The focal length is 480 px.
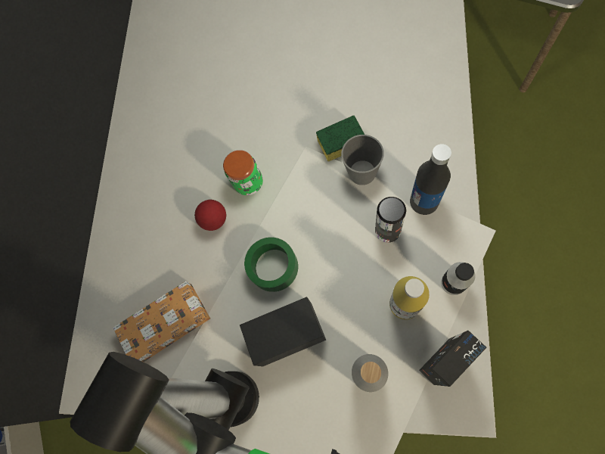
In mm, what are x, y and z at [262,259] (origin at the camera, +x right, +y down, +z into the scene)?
(-86, 68, 1006)

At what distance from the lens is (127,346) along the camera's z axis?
3.104 ft

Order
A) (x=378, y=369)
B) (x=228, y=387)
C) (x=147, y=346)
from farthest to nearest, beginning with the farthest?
(x=147, y=346), (x=228, y=387), (x=378, y=369)

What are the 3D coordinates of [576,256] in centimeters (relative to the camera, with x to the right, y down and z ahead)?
(95.6, 10.2, 166.0)

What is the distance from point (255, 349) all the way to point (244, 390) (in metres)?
0.077

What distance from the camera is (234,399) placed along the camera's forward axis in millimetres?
804

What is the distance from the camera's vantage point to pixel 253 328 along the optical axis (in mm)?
875

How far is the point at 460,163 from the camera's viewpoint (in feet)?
3.343

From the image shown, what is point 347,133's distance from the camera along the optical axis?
102.6 centimetres

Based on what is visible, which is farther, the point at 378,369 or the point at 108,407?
the point at 378,369

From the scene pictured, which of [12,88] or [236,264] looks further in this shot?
[236,264]

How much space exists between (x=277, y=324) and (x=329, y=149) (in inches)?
15.35

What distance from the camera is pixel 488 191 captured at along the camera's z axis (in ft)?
5.797

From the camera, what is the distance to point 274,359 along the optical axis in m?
0.901

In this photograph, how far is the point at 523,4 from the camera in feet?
6.525

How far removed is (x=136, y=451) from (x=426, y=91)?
1.484 meters

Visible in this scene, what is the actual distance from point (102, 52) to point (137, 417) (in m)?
0.906
